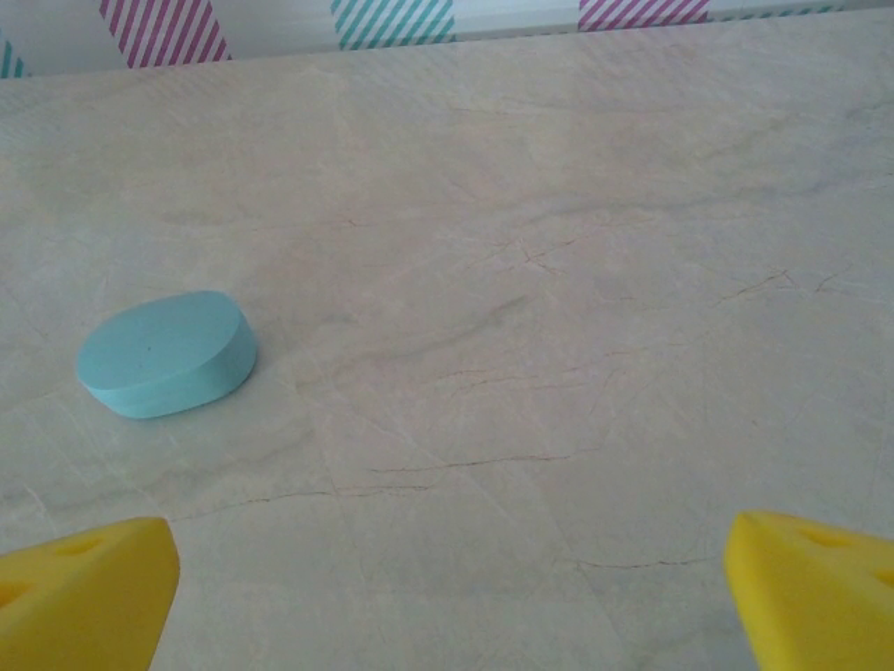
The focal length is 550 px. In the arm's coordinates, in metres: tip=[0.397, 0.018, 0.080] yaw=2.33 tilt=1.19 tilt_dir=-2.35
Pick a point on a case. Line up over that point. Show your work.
Case: pixel (168, 352)
Going straight down, the gripper lands at: (473, 643)
Error right in the image ~ -0.103 m
Error up in the image ~ 0.088 m
Image right, in the arm's axes = (cos(yaw), sin(yaw)) = (cos(2.33), sin(2.33)) = (-0.688, 0.725)
Image up, in the arm's axes = (-sin(yaw), cos(yaw)) = (-0.725, -0.688)
Move = error right * image right + error up * image up = -0.103 * (-0.688, 0.725) + 0.088 * (-0.725, -0.688) = (0.007, -0.135) m
Target = tip + move = (0.397, 0.018) + (0.007, -0.135) = (0.404, -0.117) m
Length of the move = sqrt(0.007**2 + (-0.135)**2) = 0.135 m
Lined up to begin with (within 0.02 m)? 0.135 >= 0.02, so no
